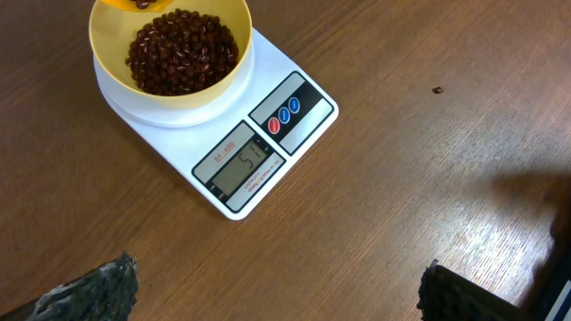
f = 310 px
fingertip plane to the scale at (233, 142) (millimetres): 191
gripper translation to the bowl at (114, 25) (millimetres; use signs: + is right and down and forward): [-135, -70, 199]
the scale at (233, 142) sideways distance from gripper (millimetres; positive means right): -45
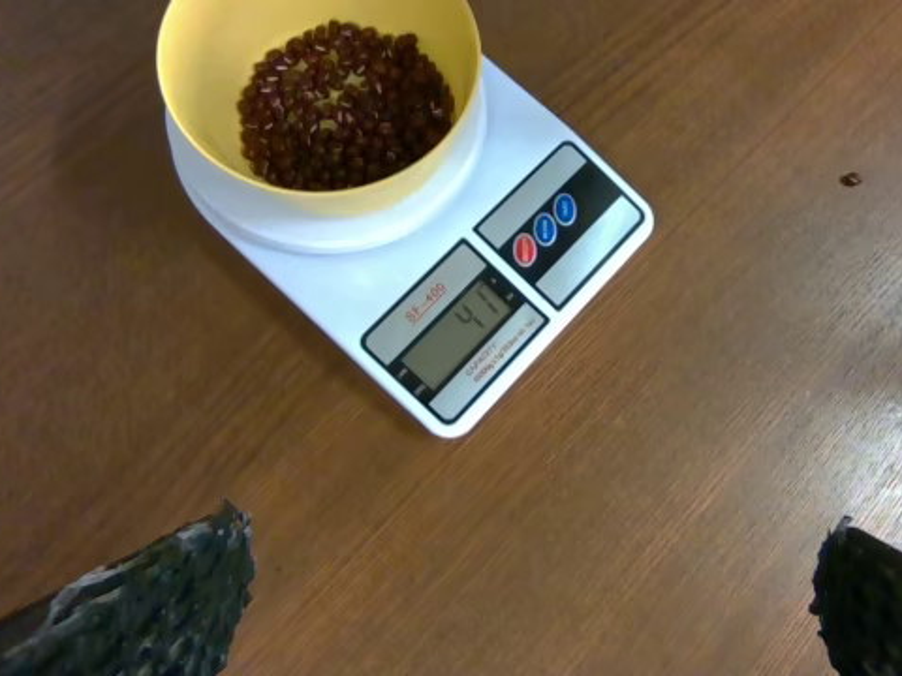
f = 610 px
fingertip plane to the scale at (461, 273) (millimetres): 196
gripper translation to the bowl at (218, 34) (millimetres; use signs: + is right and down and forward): [-132, -75, 205]
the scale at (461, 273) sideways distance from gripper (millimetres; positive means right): -38
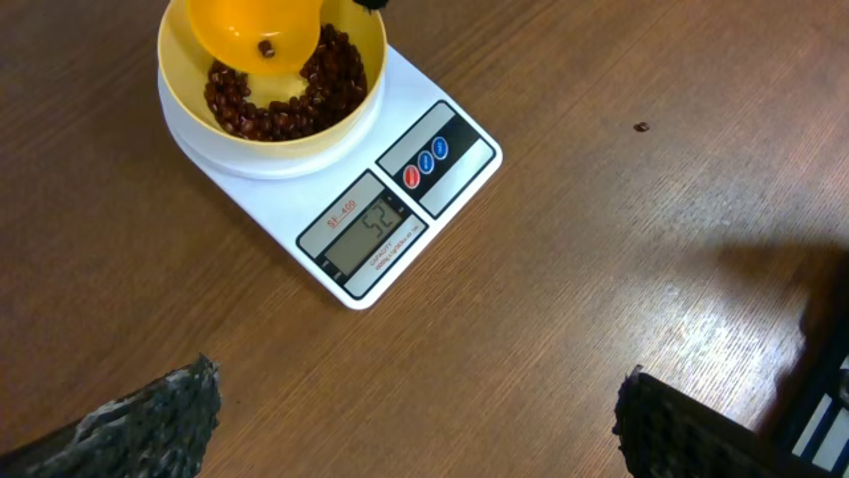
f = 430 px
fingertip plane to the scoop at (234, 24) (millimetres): 196
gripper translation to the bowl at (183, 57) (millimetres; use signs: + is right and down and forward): [-135, -58, 189]
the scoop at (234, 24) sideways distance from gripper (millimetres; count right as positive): -106
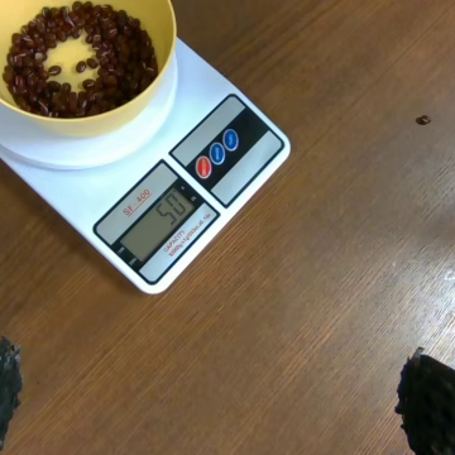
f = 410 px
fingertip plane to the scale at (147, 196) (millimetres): 188
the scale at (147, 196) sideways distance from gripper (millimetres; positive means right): -46
